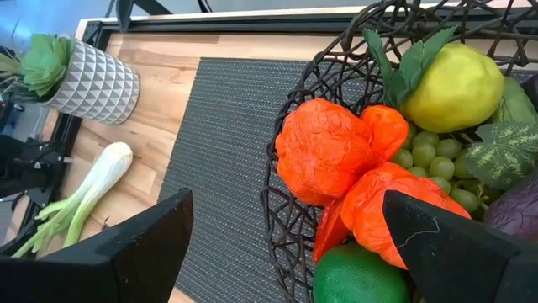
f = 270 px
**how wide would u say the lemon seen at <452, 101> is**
approximately 6.0 cm

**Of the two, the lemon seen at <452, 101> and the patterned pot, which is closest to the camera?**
the lemon

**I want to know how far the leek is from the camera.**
approximately 53.2 cm

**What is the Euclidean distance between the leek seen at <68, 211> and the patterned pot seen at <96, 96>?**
approximately 24.1 cm

